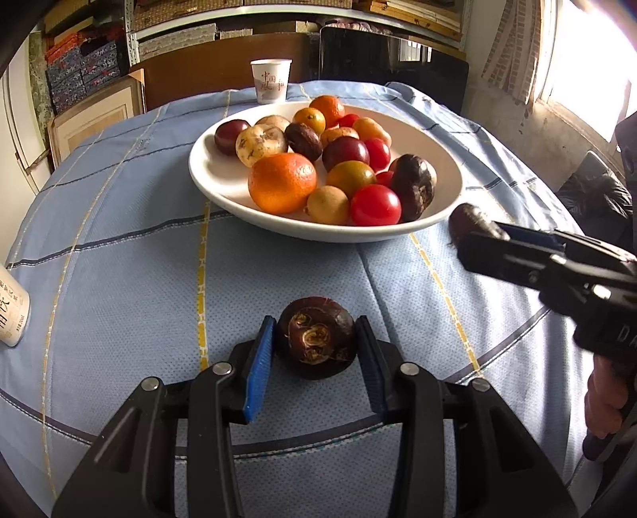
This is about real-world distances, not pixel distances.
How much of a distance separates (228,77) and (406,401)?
1295 millimetres

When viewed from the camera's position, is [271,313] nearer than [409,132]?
Yes

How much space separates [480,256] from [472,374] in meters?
0.081

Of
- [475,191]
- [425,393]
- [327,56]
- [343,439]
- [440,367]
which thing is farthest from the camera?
[327,56]

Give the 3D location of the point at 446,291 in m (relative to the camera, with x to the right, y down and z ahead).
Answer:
(0.092, 0.020, 0.155)

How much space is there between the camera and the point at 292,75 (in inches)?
37.18

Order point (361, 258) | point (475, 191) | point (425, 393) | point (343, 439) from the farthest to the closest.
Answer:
1. point (475, 191)
2. point (361, 258)
3. point (343, 439)
4. point (425, 393)

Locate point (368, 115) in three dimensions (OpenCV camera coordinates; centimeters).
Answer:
(7.0, -19.5, 27.7)

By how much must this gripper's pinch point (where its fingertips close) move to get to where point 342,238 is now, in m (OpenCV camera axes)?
(0.016, -0.049, 0.009)

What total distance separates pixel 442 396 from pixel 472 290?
124 mm

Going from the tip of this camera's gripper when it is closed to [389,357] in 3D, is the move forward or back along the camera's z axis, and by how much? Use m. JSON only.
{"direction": "back", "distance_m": 0.044}

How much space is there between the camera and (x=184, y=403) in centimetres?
6.4

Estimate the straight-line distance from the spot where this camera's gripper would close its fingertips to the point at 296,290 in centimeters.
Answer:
2.8

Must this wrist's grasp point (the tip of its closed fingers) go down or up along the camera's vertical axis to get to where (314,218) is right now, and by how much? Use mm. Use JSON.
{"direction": "up", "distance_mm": 62}

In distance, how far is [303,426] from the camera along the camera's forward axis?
101mm

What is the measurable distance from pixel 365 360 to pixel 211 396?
0.206 ft

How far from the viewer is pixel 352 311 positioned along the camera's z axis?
0.142m

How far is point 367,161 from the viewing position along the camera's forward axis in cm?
18.8

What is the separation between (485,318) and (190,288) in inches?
8.03

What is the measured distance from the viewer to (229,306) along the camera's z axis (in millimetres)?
139

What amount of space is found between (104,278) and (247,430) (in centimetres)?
15.6

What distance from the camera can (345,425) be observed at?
4.03 inches

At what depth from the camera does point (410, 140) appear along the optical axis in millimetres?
253

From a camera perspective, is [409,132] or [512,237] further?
[409,132]

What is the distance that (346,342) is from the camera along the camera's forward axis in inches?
4.20

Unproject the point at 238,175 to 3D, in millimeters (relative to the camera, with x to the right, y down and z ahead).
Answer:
(-70, -81, 207)

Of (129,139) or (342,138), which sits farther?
(129,139)
